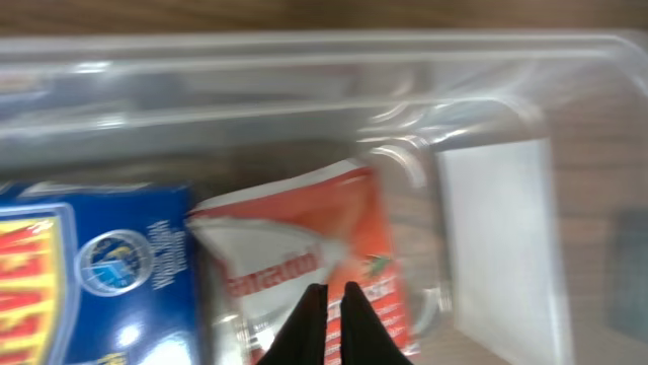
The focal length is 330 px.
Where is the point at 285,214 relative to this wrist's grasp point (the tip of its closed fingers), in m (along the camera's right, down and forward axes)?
(-0.013, -0.023, 0.017)

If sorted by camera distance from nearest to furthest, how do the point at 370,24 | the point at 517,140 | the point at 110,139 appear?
the point at 110,139 < the point at 370,24 < the point at 517,140

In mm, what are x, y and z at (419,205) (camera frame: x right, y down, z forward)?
(49, 12, 173)

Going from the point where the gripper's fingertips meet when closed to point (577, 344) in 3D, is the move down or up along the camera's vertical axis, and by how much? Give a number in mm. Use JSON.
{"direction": "down", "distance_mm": 65}

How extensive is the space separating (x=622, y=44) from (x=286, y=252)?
25.2 centimetres

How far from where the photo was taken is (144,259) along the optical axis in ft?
0.348

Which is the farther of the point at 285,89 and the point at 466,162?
the point at 466,162

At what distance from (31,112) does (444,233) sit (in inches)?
7.74

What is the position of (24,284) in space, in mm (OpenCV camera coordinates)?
(-91, 31, 99)

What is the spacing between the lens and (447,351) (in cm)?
17.8

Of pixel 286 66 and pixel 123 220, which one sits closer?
pixel 123 220

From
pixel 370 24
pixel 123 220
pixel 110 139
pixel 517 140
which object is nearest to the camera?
pixel 123 220

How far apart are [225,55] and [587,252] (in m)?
0.238

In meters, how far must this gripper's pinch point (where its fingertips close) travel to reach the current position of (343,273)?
0.020

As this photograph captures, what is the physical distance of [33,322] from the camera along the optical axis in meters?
0.099

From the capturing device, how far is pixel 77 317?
10.1 cm

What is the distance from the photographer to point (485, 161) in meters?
0.179

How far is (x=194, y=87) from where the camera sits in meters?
0.146

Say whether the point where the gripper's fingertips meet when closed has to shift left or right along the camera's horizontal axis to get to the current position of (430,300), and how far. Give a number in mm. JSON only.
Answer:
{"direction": "right", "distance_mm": 57}

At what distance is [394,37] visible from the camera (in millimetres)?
170

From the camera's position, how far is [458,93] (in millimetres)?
179

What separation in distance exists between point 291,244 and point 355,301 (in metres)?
0.041

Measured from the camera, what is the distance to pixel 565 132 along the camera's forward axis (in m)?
0.198

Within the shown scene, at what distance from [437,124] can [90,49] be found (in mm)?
165

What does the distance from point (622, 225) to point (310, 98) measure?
0.215 meters

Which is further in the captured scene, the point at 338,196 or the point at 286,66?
the point at 286,66

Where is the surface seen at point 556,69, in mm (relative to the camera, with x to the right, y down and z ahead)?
(139, -68, 196)
